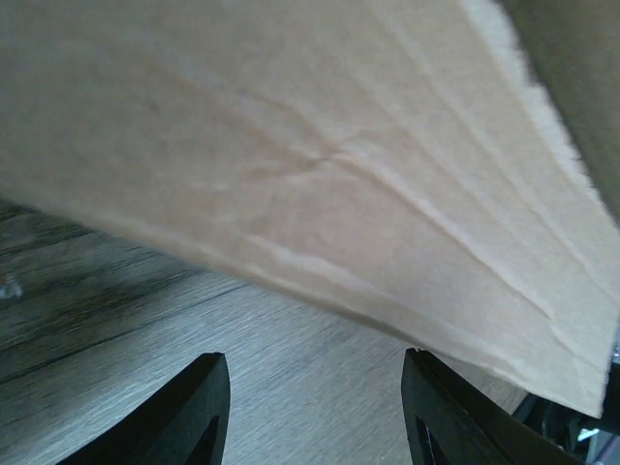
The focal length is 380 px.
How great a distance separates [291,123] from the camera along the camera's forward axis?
0.121m

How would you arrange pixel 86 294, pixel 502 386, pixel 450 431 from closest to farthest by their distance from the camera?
pixel 450 431, pixel 86 294, pixel 502 386

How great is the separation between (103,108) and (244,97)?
0.135 ft

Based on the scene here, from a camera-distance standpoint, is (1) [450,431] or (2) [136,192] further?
(2) [136,192]

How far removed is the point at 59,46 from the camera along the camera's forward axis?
10.2cm

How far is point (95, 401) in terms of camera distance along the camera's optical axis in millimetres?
109

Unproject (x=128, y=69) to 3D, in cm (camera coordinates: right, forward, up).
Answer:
(-5.5, 11.2, 5.0)

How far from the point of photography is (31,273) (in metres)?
0.098

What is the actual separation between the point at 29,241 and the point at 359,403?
148 mm

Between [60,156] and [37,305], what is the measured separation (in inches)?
1.63

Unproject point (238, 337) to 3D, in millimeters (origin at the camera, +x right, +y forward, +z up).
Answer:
(-27, 138, -37)

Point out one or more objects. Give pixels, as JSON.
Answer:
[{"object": "box wall", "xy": [320, 165]}]

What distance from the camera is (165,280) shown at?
0.121m

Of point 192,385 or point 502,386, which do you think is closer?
point 192,385

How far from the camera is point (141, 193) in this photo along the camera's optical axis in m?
0.118

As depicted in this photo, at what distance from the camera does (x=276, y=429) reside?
149mm

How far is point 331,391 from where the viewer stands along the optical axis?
167 mm
